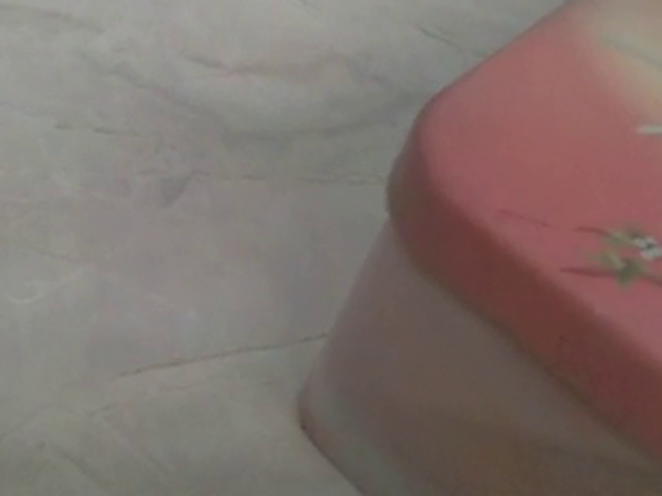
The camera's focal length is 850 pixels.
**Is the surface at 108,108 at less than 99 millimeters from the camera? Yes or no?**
no

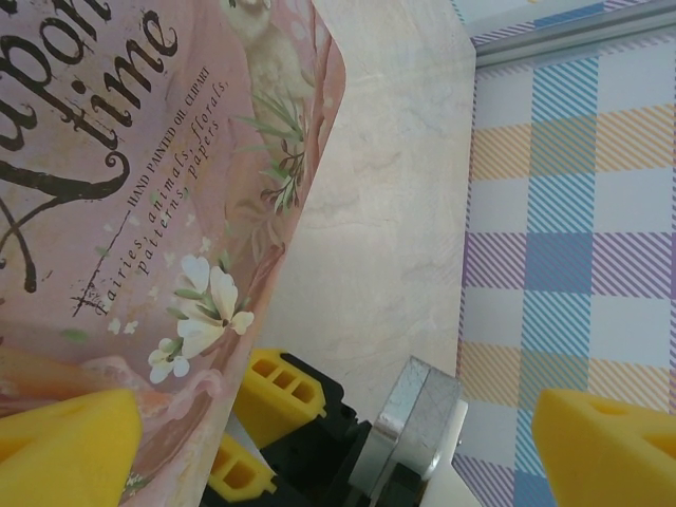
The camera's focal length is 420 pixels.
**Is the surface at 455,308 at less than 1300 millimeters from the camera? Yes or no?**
yes

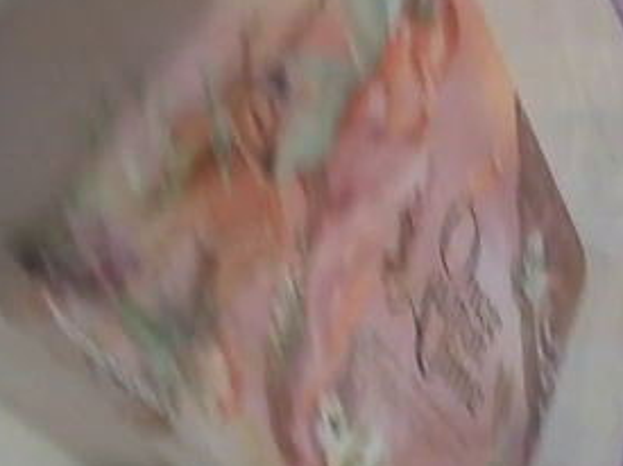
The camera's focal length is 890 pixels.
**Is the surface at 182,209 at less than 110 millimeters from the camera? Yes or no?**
no

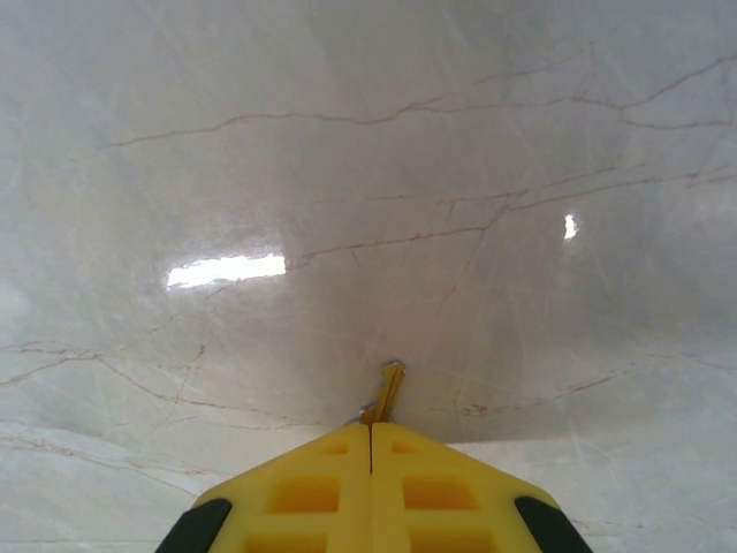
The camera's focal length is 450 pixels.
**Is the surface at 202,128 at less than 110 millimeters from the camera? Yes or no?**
yes

